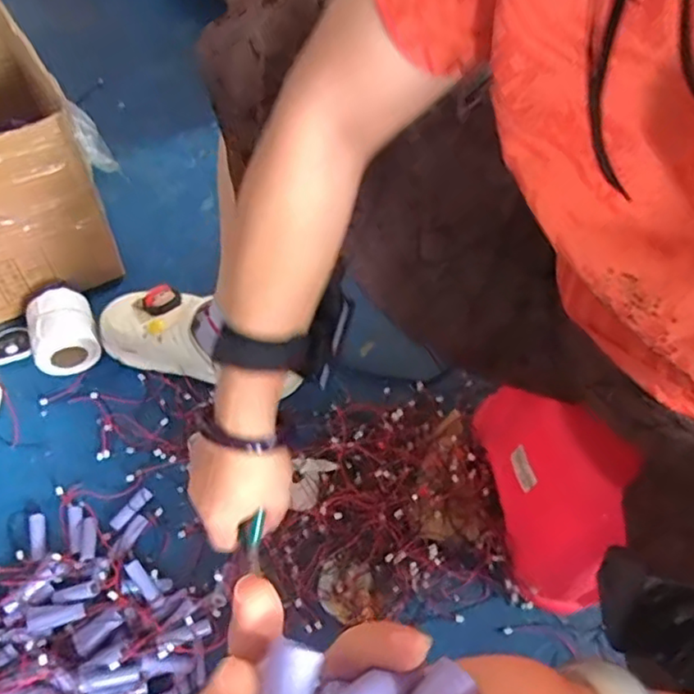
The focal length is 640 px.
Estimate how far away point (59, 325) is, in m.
0.720
